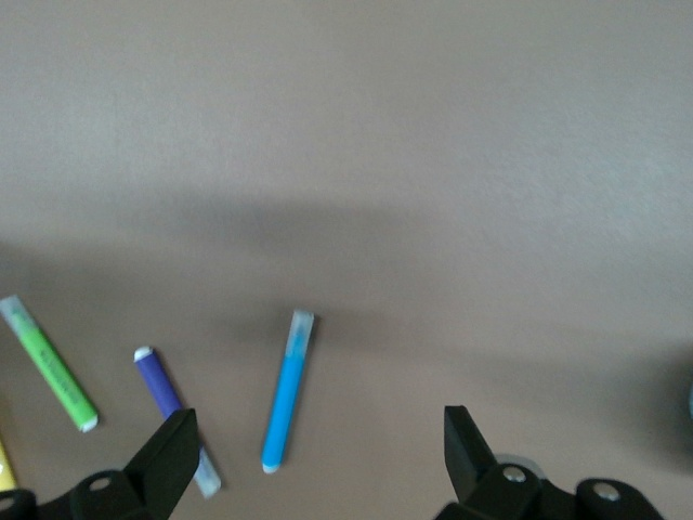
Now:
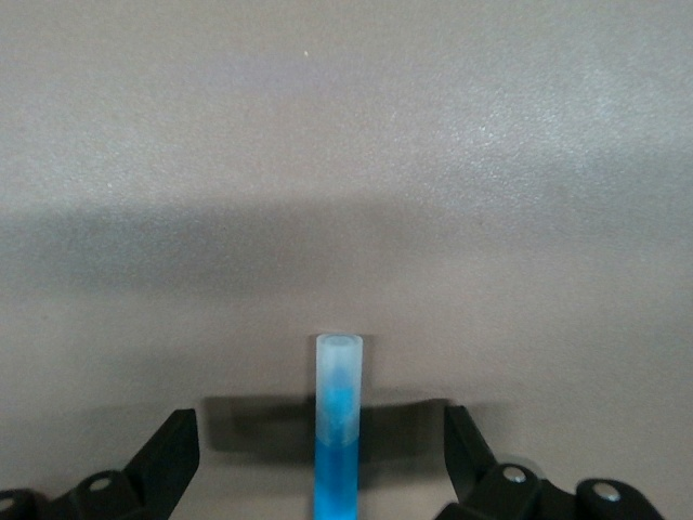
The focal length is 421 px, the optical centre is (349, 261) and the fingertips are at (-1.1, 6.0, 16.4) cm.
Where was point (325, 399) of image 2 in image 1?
[292, 338]
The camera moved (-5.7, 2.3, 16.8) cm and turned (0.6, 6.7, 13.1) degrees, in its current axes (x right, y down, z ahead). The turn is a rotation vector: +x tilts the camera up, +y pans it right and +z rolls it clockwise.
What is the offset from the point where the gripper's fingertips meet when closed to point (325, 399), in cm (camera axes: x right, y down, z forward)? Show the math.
In image 1: (292, 338)
Lens distortion: small
With the camera's turn undone = (292, 338) rotated by (-0.6, -6.7, -13.1) degrees = (261, 361)
Disparity in x = 261 - 325 = -64 px
Pixels from centre = 261 - 349 = -88 px
Depth = (focal length * move right - pixels from centre * move ahead) / disparity = (421 * (-5.7) - (-88) * 16.8) / (-64) = (-2399.7 - (-1478.4)) / (-64) = -921.3 / (-64) = 14.4 cm
Right of the camera = (x - centre x) * depth / focal length = (325 - 349) * 14.4 / 421 = -0.8 cm
Down from the camera = (y - centre y) * depth / focal length = (399 - 261) * 14.4 / 421 = 4.7 cm
Offset = (right, down, depth) - fingertips = (-0.8, 4.7, 14.4) - (-1.1, 6.0, 16.4) = (0.3, -1.3, -2.0) cm
Between the fingers? maybe
